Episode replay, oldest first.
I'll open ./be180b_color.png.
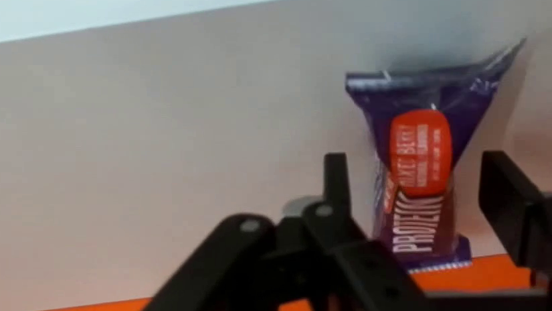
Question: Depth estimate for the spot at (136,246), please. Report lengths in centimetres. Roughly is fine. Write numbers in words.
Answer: Twenty-four centimetres

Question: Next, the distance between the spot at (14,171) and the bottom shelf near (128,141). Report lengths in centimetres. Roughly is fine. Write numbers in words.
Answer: Five centimetres

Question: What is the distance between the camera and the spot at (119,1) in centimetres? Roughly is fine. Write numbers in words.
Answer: Fourteen centimetres

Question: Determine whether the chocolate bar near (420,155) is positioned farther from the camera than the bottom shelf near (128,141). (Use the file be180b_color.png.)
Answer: Nope

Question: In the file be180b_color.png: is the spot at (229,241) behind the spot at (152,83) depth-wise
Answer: Nope

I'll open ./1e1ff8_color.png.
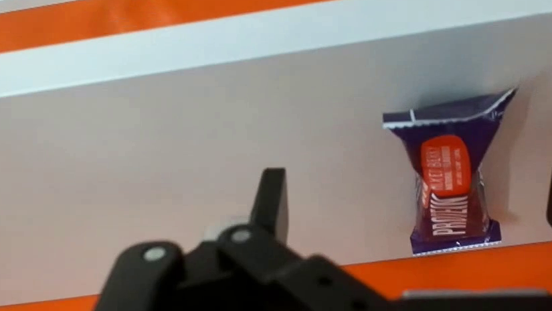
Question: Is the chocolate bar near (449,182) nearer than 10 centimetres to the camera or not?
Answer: Nope

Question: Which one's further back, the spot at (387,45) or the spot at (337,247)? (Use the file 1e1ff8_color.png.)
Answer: The spot at (337,247)

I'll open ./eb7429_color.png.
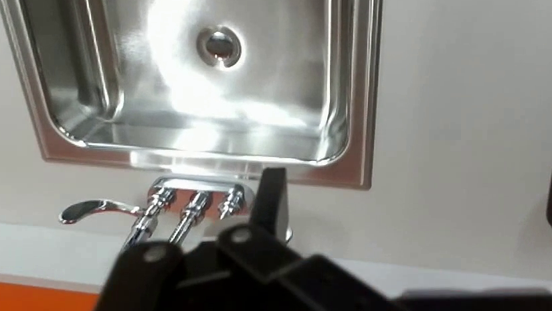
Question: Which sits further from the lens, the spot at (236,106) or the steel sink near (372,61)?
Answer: The spot at (236,106)

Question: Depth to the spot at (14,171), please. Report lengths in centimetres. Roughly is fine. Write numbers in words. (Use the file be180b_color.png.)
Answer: Nineteen centimetres

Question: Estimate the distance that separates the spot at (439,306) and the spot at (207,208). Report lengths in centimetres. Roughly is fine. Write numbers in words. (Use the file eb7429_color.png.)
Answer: Sixty-three centimetres

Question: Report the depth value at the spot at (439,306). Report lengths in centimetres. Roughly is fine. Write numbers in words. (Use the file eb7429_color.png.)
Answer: Nine centimetres

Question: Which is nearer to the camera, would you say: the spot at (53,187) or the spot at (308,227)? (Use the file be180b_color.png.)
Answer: The spot at (308,227)

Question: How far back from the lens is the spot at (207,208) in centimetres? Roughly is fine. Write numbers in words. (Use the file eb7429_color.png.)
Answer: Seventy-one centimetres

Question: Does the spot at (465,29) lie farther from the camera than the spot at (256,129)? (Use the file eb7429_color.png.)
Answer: Nope

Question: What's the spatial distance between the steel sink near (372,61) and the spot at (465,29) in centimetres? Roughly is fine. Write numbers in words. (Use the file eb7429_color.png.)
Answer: Eleven centimetres

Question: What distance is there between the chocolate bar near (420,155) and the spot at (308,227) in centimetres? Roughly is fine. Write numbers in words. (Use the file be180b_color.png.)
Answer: Five centimetres

